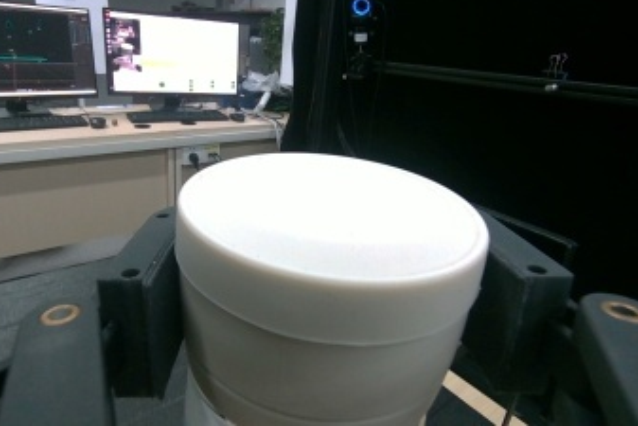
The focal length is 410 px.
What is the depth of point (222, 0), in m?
4.532
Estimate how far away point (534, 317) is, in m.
0.073
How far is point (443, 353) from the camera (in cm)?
7.1
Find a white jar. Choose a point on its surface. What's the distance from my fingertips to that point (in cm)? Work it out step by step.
Where the fingertips would meet: pixel (319, 223), depth ≈ 11.2 cm
White jar: pixel (326, 284), depth ≈ 5.8 cm
Ahead = object depth − fingertip depth = 5.8 − 11.2 = -5.4 cm
Right of the fingertips ≈ -0.4 cm
Down from the fingertips ≈ 0.6 cm
Distance = √(ahead² + right² + down²) = √((-5.4)² + (-0.4)² + 0.6²) = 5.4 cm
